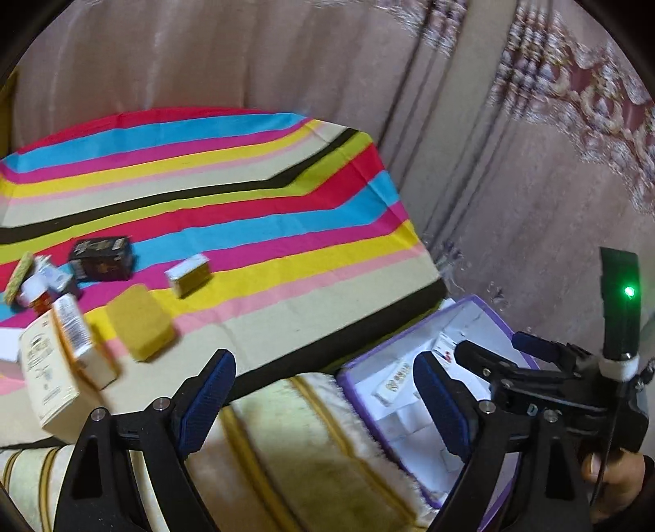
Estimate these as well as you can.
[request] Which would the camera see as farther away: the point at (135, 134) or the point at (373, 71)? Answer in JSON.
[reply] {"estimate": "point at (373, 71)"}
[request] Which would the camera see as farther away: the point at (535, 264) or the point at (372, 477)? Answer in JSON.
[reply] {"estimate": "point at (535, 264)"}
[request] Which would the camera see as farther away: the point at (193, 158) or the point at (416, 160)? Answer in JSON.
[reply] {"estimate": "point at (416, 160)"}
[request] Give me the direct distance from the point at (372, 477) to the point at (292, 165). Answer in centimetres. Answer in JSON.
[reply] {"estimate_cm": 56.6}
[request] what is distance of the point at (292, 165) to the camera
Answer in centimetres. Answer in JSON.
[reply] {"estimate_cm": 52.4}
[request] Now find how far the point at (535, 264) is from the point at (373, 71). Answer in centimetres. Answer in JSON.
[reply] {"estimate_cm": 83.6}
